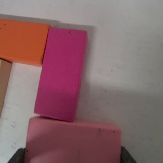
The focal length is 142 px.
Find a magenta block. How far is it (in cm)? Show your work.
Location: (60, 74)
Endpoints: (53, 118), (69, 29)
Size in pixels = √((69 - 53)² + (118 - 29)²) = 90 px
True size ≈ 5.9 cm
Depth = focal length × true size / size in pixels = 142 × 5.9 / 90 = 9.3 cm
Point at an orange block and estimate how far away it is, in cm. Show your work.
Location: (11, 40)
Endpoints: (8, 60), (14, 20)
Size in pixels = √((14 - 8)² + (60 - 20)²) = 40 px
True size ≈ 3.0 cm
Depth = focal length × true size / size in pixels = 142 × 3.0 / 40 = 10.7 cm
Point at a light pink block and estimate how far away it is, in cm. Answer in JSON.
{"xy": [73, 141], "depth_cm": 8.9}
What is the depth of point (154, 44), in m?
0.105
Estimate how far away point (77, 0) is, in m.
0.120
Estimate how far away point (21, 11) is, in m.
0.127
